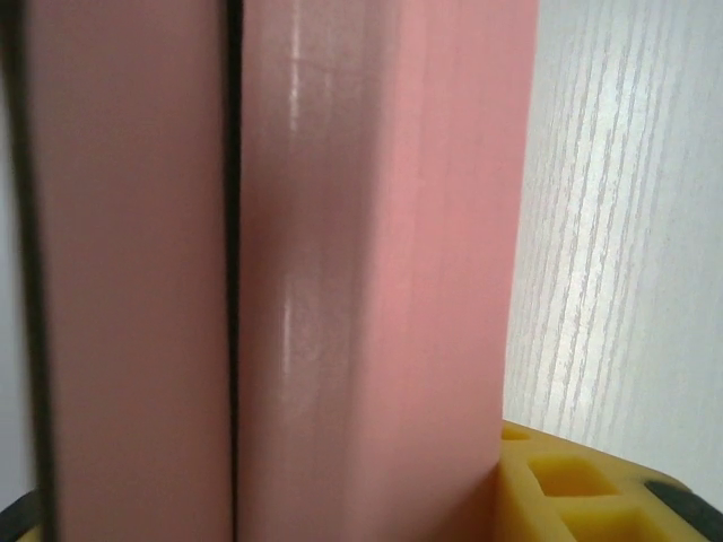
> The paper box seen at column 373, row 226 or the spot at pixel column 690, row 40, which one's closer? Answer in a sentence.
The nearer to the camera, of the spot at pixel column 690, row 40 and the paper box seen at column 373, row 226, is the paper box seen at column 373, row 226.
